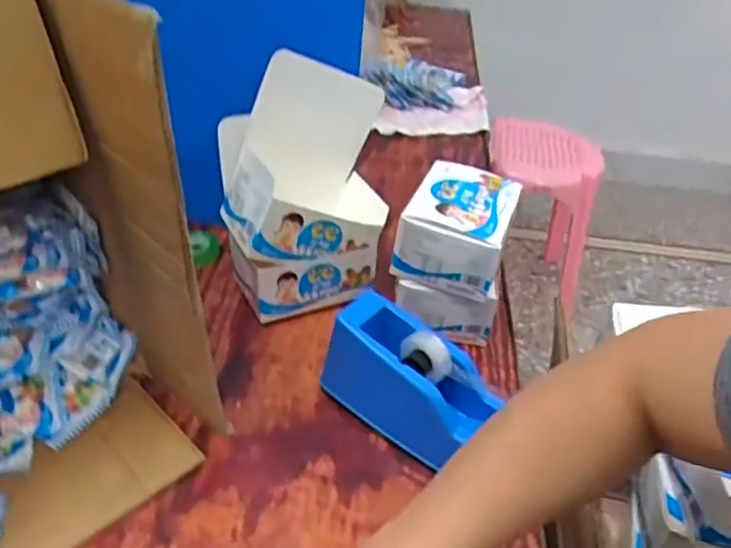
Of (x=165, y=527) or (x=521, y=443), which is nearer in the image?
(x=521, y=443)

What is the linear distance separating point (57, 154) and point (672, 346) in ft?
1.35

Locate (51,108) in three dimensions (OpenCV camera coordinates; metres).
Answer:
(-0.213, -0.112, 0.438)

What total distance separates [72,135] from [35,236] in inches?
4.69

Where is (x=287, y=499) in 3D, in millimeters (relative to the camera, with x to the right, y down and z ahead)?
(-67, 195, 557)

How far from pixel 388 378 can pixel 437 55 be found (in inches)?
52.34

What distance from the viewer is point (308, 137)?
0.75 metres

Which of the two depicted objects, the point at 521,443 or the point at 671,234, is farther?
the point at 671,234

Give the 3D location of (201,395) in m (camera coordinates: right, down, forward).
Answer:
(-0.140, 0.104, 0.554)

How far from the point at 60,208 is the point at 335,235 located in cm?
27.1

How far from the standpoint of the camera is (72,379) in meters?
0.60

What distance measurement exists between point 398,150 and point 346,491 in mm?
736

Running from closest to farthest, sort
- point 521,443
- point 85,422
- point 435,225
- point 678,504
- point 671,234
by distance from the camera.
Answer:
point 521,443, point 678,504, point 85,422, point 435,225, point 671,234

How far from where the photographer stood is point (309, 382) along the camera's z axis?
66.8 centimetres

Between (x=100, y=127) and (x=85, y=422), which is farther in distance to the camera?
(x=85, y=422)

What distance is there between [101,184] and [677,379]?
42.6 centimetres

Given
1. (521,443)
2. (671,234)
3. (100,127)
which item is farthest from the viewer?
(671,234)

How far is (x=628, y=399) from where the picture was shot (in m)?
0.36

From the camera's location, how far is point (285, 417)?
62.3 centimetres

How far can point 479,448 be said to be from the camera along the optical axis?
1.275ft

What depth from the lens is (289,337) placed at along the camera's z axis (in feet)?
2.36

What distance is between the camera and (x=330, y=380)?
0.64 metres

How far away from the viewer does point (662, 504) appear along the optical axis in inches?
20.76
